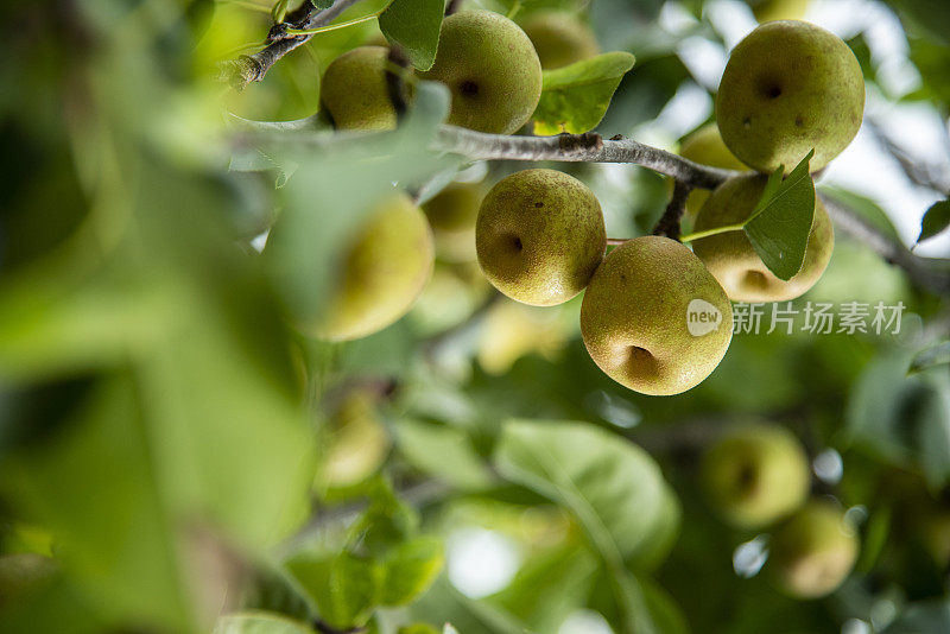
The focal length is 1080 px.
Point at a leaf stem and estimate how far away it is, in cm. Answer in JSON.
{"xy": [333, 26], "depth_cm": 51.0}
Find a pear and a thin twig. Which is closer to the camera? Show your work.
Pear: at (656, 317), depth ~ 47.7 cm
Thin twig: at (673, 211), depth ~ 54.4 cm
Comparison: 47.7 < 54.4
Closer to the camera: pear
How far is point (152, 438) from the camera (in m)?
0.304
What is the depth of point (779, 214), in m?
0.501
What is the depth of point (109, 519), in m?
0.301
